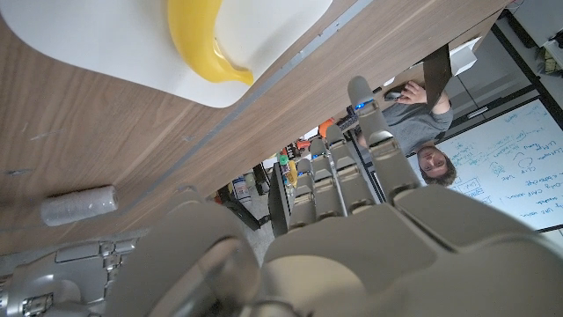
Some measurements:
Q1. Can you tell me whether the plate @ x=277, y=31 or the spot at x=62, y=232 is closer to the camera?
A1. plate @ x=277, y=31

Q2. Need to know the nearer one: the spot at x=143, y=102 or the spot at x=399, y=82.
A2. spot at x=143, y=102

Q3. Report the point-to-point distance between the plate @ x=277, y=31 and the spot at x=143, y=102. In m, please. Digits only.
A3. 0.191

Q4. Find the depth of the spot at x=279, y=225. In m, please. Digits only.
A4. 0.899

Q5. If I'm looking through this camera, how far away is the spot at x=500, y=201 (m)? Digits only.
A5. 1.428

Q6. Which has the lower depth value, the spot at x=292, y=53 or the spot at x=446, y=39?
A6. spot at x=292, y=53

